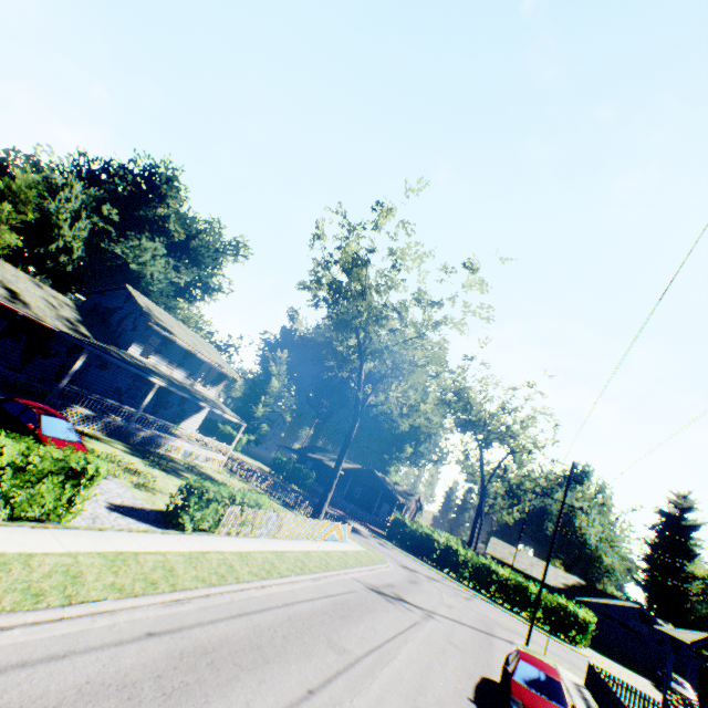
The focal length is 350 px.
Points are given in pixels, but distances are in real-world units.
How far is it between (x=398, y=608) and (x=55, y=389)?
69.2 feet

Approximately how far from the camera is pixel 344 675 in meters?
9.01

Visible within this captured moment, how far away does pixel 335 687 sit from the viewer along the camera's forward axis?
27.3 feet

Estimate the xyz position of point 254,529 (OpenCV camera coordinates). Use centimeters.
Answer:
(-460, 814, 1644)

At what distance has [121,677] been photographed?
19.0ft

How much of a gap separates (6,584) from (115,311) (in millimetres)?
28497

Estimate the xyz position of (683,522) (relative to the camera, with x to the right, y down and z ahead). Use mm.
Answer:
(48692, 24960, 52375)

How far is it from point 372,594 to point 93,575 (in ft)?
43.0

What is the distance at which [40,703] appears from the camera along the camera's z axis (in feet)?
15.7

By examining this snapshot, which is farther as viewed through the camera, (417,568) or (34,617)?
(417,568)

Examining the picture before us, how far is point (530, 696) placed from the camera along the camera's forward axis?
10.7 meters

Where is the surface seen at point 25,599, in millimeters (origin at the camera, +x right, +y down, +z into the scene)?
(-5795, 4329, 6254)

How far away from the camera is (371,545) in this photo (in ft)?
101

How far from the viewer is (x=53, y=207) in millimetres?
35250

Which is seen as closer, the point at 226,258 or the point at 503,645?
the point at 503,645

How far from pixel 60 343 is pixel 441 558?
3916 centimetres

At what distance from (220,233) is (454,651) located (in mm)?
56942

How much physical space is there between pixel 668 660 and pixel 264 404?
182 feet

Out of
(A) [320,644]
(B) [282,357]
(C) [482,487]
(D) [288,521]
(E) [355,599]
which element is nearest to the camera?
(A) [320,644]

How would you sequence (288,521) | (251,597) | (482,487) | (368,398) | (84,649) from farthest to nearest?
(482,487), (368,398), (288,521), (251,597), (84,649)

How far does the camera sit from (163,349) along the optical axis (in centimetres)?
2923

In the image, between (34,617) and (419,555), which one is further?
(419,555)

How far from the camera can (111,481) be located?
14.6 metres
